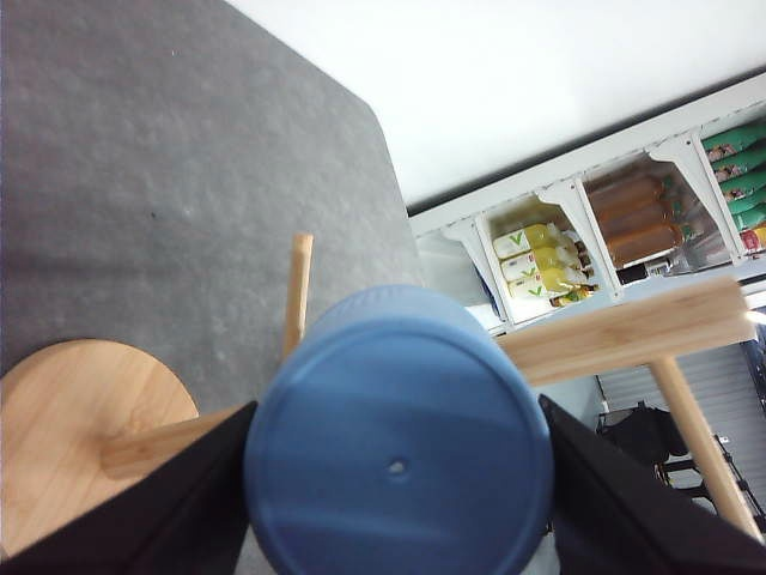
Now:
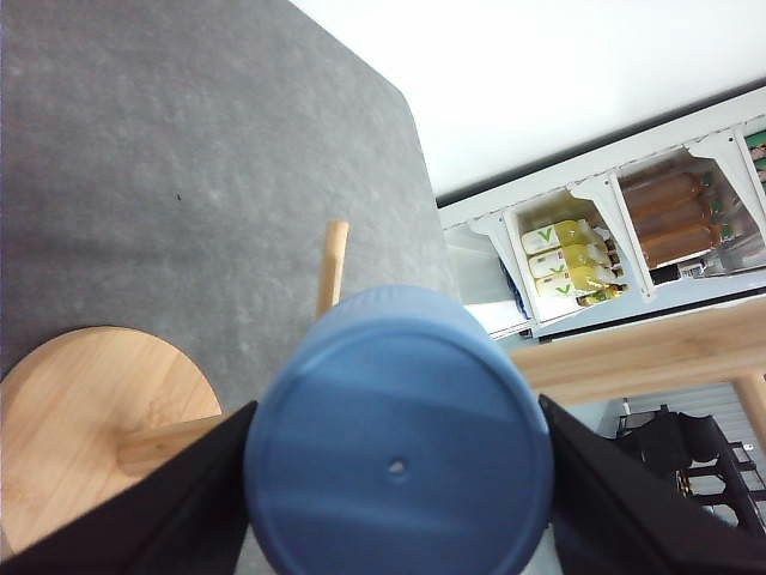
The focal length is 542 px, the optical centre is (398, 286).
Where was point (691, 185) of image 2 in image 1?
[653, 187]
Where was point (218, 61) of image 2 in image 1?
[188, 83]
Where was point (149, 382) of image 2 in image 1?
[129, 391]
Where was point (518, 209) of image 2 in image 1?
[489, 214]
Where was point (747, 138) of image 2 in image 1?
[704, 141]
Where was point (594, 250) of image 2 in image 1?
[563, 253]
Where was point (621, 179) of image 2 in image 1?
[586, 183]
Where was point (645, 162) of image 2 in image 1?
[609, 166]
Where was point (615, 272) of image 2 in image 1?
[586, 273]
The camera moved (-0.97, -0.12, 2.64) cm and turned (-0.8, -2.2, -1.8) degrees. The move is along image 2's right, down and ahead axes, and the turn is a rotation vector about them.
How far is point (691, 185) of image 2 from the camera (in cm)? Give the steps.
Match in image 1: (653, 187)
Lens distortion: small
Without the rotation = (653, 187) rotated by (0.8, 2.2, 1.8) degrees = (683, 186)
Disparity in x = 683 - 691 = -8 px, too small to triangulate
Depth by eye ≈ 159.0 cm
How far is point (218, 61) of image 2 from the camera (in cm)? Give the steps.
Match in image 1: (188, 83)
Lens distortion: small
Without the rotation = (188, 83) rotated by (0.8, 2.2, 1.8) degrees = (217, 71)
Disparity in y = 71 - 61 = 10 px
Pixels from centre = 71 - 286 = -215 px
Depth = (focal length × move down - pixels from centre × move ahead) / disparity = (542 × (-0.12) - (-215) × 2.64) / 10 = (-65.04 - (-567.6)) / 10 = 502.56 / 10 = 50.3 cm
